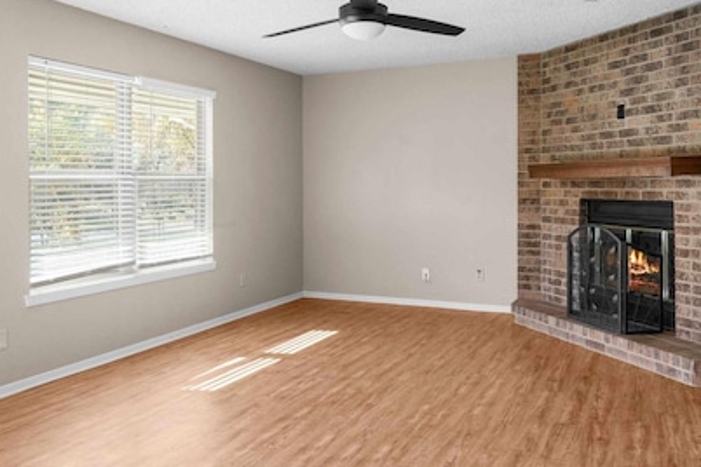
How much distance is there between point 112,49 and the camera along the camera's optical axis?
4.94 metres

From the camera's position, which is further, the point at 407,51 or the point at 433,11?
the point at 407,51

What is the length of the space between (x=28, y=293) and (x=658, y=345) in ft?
13.6

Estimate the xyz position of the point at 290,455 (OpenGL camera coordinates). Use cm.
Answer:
(-28, -104, -318)

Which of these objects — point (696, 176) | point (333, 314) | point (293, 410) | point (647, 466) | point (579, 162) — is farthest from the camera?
point (333, 314)

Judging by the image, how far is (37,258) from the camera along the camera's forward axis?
175 inches

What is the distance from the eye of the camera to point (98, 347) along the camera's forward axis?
4.88 meters

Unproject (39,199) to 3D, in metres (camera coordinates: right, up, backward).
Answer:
(-2.02, 0.22, -4.44)

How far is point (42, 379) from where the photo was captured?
174 inches

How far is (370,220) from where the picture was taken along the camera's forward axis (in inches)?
292

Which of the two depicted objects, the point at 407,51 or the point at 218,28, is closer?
the point at 218,28

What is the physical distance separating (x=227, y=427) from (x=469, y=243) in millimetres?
3918

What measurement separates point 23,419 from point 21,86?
2018mm

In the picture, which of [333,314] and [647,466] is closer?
[647,466]

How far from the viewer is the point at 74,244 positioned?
4712 millimetres

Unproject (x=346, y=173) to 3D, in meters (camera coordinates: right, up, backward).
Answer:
(-0.05, 0.66, -7.53)

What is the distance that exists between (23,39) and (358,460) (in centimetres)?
327

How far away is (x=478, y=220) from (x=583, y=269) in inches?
57.8

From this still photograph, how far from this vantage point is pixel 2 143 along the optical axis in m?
4.14

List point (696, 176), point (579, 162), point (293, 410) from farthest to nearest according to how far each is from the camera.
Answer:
1. point (579, 162)
2. point (696, 176)
3. point (293, 410)

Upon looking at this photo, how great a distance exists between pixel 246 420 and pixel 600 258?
314cm

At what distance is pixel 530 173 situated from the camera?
237 inches

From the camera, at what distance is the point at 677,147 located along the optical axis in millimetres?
4894
